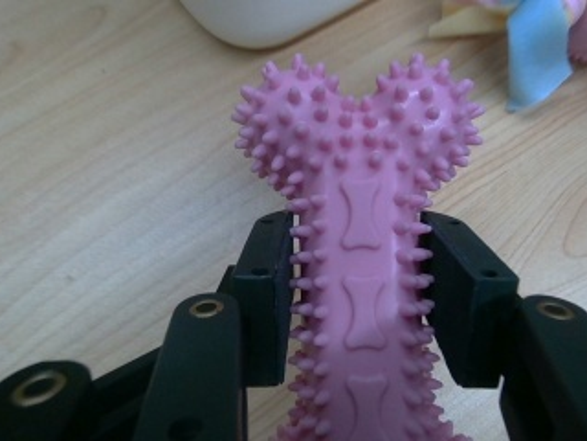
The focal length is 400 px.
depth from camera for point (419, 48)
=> About 19.6 centimeters
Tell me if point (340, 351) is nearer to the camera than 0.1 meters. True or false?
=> True
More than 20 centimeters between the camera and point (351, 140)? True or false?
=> False
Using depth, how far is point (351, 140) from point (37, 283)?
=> About 14.7 centimeters
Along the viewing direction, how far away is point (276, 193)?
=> About 17.4 centimeters
